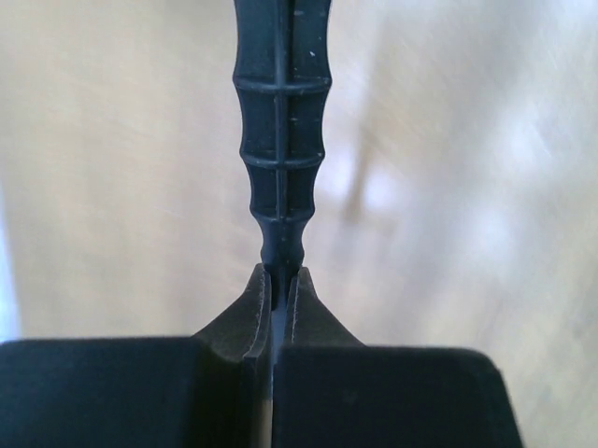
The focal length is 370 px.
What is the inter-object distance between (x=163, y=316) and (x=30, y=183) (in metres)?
0.204

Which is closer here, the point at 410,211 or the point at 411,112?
the point at 411,112

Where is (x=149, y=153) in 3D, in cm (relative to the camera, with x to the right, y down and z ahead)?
(-14.1, -7.0, 33.8)

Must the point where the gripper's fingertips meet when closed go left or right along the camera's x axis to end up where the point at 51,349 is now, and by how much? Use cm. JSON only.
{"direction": "left", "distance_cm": 1.7}

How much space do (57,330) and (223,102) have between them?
0.386 meters

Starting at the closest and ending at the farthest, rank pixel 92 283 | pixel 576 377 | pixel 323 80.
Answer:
1. pixel 323 80
2. pixel 576 377
3. pixel 92 283

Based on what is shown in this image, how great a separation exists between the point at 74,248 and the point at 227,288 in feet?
0.624

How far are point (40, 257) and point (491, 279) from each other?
482mm

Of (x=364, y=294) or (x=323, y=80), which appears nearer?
(x=323, y=80)

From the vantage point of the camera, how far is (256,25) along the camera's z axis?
0.083 meters

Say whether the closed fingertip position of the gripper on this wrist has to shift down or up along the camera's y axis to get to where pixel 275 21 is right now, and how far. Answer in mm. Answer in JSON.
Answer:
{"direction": "up", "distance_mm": 65}

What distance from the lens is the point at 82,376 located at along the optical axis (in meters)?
0.031

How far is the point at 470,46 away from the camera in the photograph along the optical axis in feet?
0.788

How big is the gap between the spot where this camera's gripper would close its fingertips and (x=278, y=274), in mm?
23

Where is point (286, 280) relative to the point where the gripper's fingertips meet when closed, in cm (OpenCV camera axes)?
(0.1, -0.1, -2.4)

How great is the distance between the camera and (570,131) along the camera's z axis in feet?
0.791

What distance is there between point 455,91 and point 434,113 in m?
0.020

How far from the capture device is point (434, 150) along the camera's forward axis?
269mm

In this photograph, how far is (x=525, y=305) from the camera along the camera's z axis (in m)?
0.290

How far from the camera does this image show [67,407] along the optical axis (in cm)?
3.0

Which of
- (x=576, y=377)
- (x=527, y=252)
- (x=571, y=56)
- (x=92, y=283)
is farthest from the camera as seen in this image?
(x=92, y=283)

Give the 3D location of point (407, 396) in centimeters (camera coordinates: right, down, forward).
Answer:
(0.9, 1.4, 3.0)

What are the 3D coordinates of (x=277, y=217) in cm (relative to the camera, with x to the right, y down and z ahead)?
(-0.7, -0.3, 11.1)

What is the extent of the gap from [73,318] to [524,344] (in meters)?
0.494

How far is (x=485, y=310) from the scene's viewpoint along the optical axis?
30.0 cm

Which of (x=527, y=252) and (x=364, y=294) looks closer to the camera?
(x=527, y=252)

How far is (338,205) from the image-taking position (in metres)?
0.304
